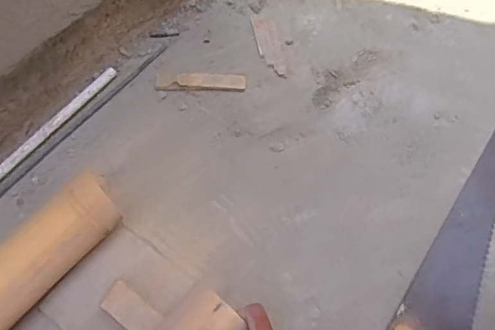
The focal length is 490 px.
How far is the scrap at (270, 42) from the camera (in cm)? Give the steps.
Opposite edges: (262, 15), (279, 76)
True size ≈ 10.7 cm
Size in pixels = √((279 - 262)² + (76 - 15)²) = 63 px
Distance from the camera = focal length × true size / size in pixels = 490 × 10.7 / 63 = 83.2 cm
